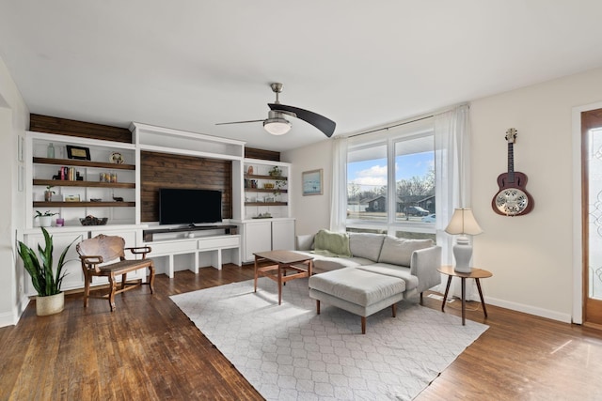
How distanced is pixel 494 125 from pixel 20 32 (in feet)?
15.6

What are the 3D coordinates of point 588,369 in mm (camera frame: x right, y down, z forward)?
(2203, 1298, 2158)

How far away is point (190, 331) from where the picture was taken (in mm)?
2846

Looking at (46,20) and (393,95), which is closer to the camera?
(46,20)

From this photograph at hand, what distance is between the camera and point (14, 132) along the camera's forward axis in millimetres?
3123

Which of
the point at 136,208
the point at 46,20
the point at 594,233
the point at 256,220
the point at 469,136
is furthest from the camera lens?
the point at 256,220

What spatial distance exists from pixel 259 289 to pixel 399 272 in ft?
6.59

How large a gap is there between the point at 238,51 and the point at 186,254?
4.21m

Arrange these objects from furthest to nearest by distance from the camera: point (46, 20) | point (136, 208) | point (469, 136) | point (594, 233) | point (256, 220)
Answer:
point (256, 220), point (136, 208), point (469, 136), point (594, 233), point (46, 20)

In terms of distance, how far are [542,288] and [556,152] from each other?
4.99ft

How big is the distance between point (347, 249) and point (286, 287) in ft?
3.83

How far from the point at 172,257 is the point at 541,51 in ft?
18.0

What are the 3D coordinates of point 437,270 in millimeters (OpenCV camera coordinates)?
(1645, 848, 3383)

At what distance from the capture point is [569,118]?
2984 millimetres

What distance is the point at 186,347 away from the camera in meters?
2.55

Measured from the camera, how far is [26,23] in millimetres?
2055

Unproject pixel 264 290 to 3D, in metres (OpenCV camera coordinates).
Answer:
(-0.53, 1.33, 4.14)

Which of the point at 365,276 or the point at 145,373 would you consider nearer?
the point at 145,373

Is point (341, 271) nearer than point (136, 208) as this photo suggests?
Yes

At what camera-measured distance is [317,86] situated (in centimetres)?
320

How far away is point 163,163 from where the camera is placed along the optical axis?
17.2ft

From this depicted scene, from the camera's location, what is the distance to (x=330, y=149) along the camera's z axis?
5.72 m

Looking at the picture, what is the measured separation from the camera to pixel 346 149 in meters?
5.41
